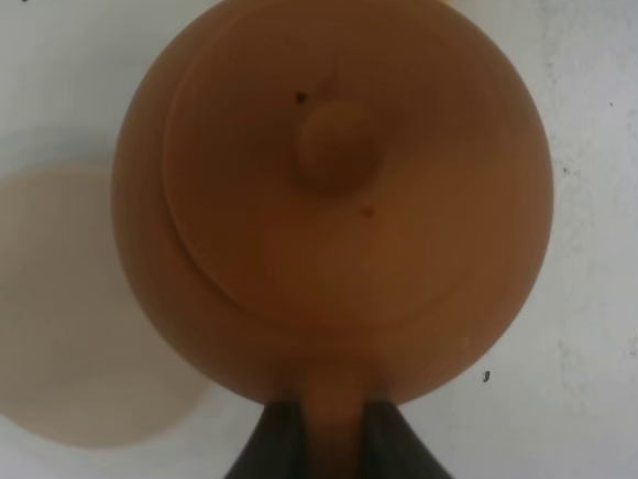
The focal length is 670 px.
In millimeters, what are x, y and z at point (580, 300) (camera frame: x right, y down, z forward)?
(89, 21, 231)

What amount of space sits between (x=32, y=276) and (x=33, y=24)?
0.282 ft

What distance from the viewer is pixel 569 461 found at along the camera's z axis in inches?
9.81

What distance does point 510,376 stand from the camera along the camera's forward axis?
24.0cm

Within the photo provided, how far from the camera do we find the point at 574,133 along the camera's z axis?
215 millimetres

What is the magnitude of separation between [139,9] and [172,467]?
170 millimetres

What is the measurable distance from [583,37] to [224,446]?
192mm

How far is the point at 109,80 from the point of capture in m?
0.214

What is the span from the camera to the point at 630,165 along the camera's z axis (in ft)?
0.715

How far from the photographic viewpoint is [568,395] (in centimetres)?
24.1

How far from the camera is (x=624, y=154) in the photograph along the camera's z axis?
0.217 metres

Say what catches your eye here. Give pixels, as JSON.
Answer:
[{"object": "cream coaster", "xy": [58, 314]}, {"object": "round teapot", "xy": [333, 194]}]

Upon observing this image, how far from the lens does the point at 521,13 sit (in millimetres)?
208

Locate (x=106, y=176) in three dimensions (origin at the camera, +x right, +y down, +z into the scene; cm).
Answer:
(-7.2, -2.1, 22.6)
